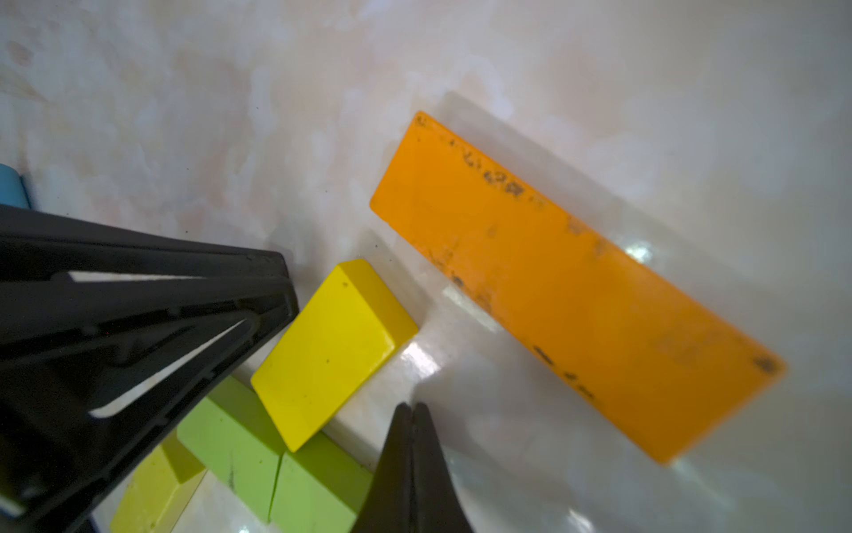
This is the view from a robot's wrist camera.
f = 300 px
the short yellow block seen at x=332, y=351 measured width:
3.0 cm
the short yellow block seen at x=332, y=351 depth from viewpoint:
9.2 cm
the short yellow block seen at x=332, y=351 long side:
6.2 cm
